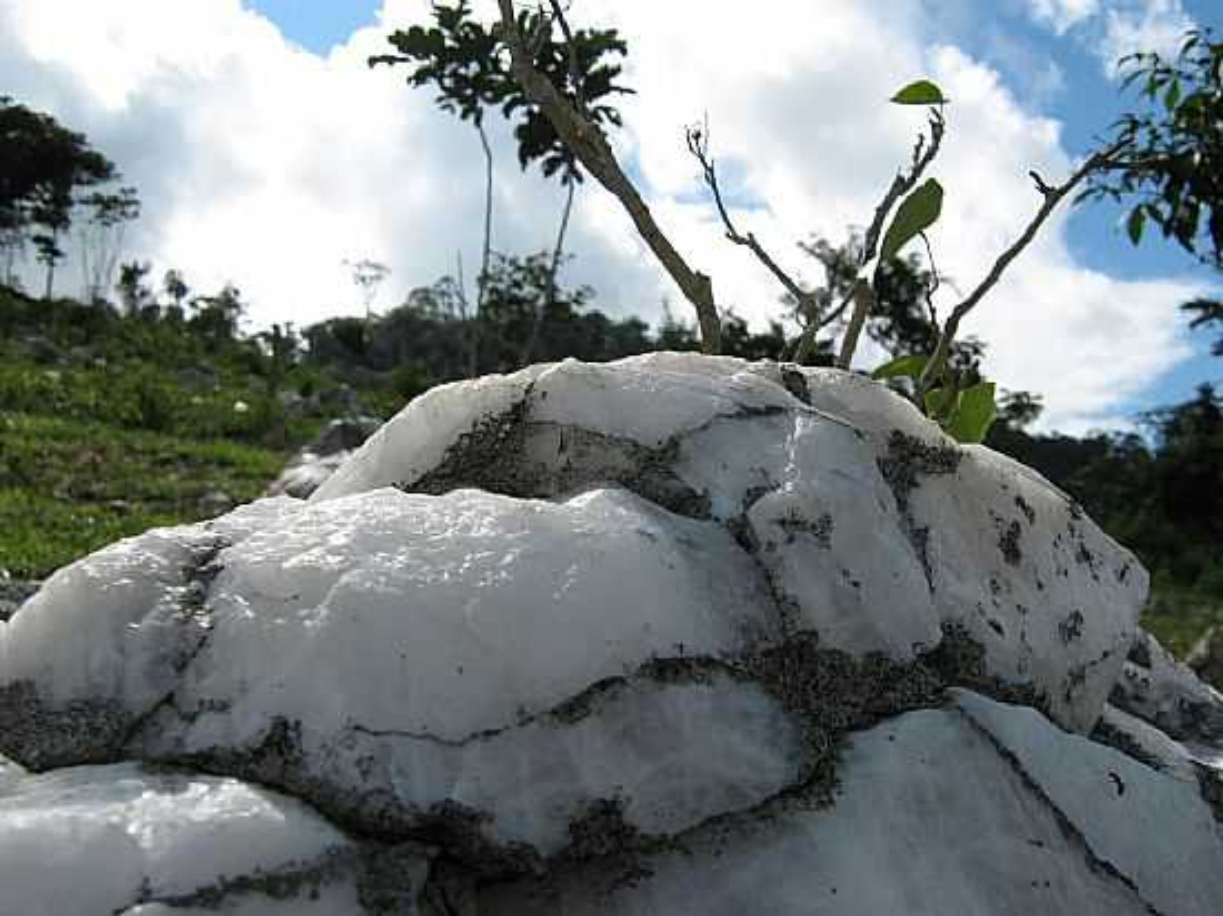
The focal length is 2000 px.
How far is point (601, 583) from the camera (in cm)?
105.1
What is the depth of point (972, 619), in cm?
116.7
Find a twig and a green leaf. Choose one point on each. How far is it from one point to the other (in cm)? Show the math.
Twig: at (1006, 261), depth ≈ 156.3 cm
Green leaf: at (912, 218), depth ≈ 146.2 cm
Offset across the image ≈ 9.1 cm
Depth offset = 156.3 - 146.2 = 10.1 cm
Distance = sqrt(offset across the image^2 + depth offset^2) = sqrt(9.1^2 + 10.1^2) = 13.6 cm
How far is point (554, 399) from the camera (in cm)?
117.7
